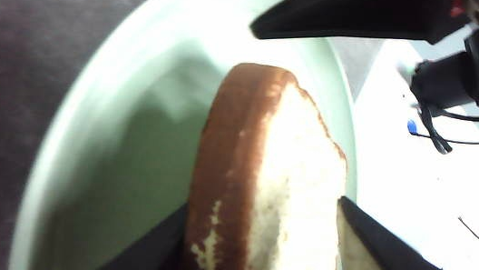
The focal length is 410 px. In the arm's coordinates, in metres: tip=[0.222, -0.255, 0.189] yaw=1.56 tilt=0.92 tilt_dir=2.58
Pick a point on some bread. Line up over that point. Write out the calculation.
Bread: at (262, 210)
Spot straight below the gripper: (272, 209)
Offset right in the image ≈ -0.019 m
Offset up in the image ≈ -0.005 m
Image right, in the arm's axes = (cos(yaw), sin(yaw)) = (cos(1.56), sin(1.56)) = (0.011, 1.000)
Image up, in the arm's axes = (-sin(yaw), cos(yaw)) = (-1.000, 0.011)
Move = offset right · image right + offset up · image up = -0.019 · (0.011, 1.000) + (-0.005) · (-1.000, 0.011) = (0.005, -0.019) m
New position = tip + move = (0.222, -0.255) + (0.005, -0.019) = (0.227, -0.274) m
Length of the move = √(0.005² + (-0.019)²) = 0.01965 m
Lined up before the move (within 0.02 m)? 0.01965 < 0.02, so yes
